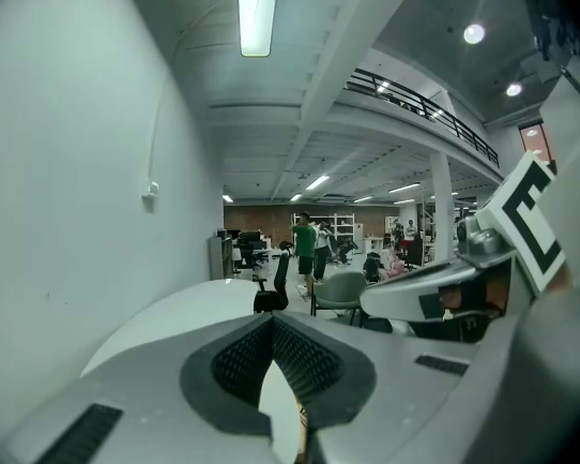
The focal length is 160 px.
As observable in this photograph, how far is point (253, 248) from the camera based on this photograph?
397.0 cm

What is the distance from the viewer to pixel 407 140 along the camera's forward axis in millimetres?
2000

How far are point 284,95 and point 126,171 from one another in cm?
173.8

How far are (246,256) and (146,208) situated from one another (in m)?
3.363

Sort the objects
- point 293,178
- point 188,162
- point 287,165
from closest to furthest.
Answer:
point 188,162 < point 287,165 < point 293,178

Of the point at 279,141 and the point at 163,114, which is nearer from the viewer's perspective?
the point at 163,114

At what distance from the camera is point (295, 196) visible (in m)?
4.628

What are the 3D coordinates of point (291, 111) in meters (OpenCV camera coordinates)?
(0.051, -1.441, 1.701)

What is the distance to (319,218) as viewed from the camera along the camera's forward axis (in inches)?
197.13

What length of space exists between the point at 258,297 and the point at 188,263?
1.009 metres

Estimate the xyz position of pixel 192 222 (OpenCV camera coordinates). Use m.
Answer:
(-0.810, -0.082, 1.201)

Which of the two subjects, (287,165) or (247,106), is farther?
(287,165)

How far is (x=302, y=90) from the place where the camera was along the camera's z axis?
4.641 ft

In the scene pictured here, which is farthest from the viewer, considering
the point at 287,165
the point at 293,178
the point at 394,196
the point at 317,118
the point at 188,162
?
the point at 394,196

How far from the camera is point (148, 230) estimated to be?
24.67 inches

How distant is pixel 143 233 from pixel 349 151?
11.392 feet

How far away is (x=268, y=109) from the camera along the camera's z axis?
5.370ft

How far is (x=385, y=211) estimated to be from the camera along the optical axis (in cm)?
509.3

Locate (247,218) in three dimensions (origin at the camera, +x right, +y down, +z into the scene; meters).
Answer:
(-1.235, -0.412, 4.630)

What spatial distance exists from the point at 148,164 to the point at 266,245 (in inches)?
158.12

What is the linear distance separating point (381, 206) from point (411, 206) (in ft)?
3.317

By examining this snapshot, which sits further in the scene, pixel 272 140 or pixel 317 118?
pixel 272 140

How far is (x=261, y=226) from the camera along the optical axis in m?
4.717
